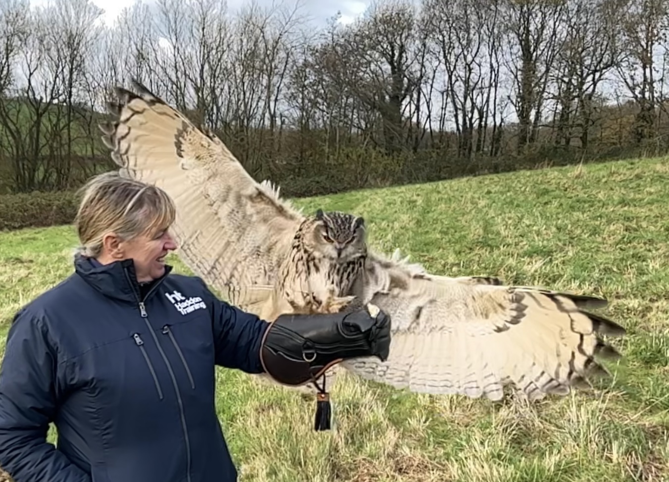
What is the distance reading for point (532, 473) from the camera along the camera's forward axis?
3379 mm

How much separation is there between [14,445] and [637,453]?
10.4ft

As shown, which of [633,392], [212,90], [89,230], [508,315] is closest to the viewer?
[89,230]

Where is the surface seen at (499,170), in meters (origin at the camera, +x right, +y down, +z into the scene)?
(6.71, -2.86, 25.42)

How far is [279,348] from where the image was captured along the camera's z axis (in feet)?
7.54

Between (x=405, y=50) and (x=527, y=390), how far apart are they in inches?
1224

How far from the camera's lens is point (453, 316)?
3295mm

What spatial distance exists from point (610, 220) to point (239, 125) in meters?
18.4

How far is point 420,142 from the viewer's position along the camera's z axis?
31891mm

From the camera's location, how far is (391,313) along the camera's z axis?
3367 mm

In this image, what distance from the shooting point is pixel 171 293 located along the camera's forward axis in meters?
2.01

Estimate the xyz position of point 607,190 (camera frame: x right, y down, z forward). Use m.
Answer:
(5.60, -1.04, 12.84)

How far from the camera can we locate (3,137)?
26.4m

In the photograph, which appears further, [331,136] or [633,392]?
[331,136]

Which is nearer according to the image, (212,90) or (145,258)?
(145,258)

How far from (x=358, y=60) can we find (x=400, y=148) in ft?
16.1

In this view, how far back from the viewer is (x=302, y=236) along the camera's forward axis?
342cm

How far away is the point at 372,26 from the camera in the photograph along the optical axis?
1268 inches

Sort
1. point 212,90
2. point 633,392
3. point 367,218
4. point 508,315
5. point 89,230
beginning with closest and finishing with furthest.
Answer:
point 89,230 → point 508,315 → point 633,392 → point 367,218 → point 212,90

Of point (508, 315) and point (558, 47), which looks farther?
point (558, 47)

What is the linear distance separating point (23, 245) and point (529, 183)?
41.8 feet

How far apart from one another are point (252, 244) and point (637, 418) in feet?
8.52

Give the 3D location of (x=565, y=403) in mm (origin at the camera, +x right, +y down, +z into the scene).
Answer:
(1478, 1041, 3996)
